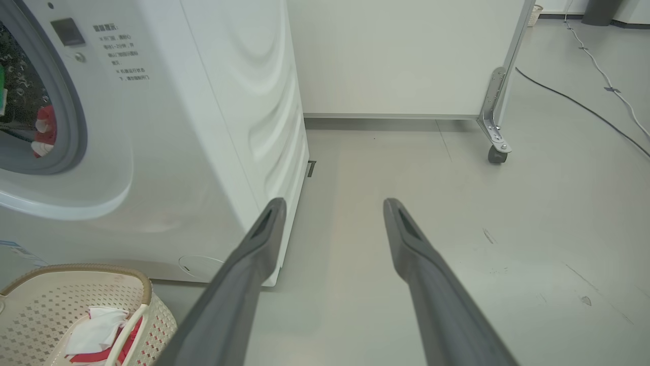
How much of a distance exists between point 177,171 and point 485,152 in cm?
85.1

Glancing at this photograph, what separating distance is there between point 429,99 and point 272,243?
86.4cm

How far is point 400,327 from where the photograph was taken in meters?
0.439

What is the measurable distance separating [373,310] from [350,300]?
0.154ft

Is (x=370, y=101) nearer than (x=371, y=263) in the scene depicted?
No

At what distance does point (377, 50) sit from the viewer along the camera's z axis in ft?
2.360

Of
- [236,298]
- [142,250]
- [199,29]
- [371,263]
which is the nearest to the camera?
[236,298]

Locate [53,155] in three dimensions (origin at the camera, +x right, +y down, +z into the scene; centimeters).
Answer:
(-34.7, -6.1, 30.9)

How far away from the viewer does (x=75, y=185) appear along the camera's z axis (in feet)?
1.146

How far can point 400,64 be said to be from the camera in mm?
737

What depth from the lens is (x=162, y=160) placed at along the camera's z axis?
0.899 ft

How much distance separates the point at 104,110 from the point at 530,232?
30.69 inches

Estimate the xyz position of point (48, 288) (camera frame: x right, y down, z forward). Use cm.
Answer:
(-49.5, 15.5, 43.1)

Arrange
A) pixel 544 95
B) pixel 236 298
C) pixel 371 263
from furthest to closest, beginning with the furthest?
pixel 544 95 → pixel 371 263 → pixel 236 298

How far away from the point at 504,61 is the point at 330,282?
77.9 centimetres

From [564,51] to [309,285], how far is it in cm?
226.5

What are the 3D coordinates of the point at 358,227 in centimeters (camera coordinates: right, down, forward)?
(8.9, 6.1, 61.4)

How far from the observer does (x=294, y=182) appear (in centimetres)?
64.5

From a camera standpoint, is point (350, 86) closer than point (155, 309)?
No

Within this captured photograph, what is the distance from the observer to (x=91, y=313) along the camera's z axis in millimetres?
471

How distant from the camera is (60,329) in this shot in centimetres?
45.7

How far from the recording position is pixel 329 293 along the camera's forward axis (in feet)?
1.643

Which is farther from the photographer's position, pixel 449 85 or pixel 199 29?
pixel 449 85
